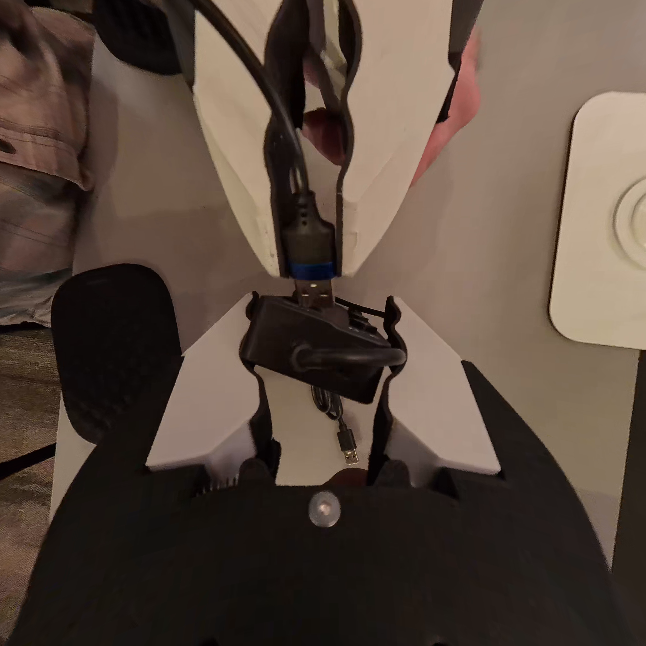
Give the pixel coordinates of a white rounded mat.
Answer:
(594,227)

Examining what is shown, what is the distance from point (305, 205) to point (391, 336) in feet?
0.186

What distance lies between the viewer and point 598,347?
0.249 m

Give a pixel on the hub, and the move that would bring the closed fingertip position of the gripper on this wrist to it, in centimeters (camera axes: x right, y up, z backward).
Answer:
(314, 346), offset (-0.3, -2.2, 6.7)

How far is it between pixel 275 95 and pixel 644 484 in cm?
40.6

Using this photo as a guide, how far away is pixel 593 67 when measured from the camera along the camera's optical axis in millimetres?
251

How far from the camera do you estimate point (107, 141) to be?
29.7cm

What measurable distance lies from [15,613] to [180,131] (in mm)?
2022

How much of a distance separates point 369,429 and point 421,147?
0.825 feet

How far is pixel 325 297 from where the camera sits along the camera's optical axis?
0.278ft

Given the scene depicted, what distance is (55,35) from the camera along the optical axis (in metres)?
0.311

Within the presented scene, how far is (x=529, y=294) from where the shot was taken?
10.06 inches

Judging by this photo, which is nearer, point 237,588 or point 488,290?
point 237,588

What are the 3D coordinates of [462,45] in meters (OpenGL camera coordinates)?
(0.032, 0.065, -0.063)

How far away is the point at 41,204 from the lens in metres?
0.253

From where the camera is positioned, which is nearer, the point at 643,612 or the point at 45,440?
the point at 643,612

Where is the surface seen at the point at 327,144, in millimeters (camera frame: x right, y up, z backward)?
(2, 91, -138)

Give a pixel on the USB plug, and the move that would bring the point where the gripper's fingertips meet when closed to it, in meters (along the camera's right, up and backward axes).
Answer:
[309, 244], offset (-0.004, 0.007, 0.077)

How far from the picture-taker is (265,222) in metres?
0.074

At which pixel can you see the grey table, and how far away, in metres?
[507, 209], 0.258 metres

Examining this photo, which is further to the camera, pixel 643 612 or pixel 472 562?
pixel 643 612

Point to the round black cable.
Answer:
[255, 70]
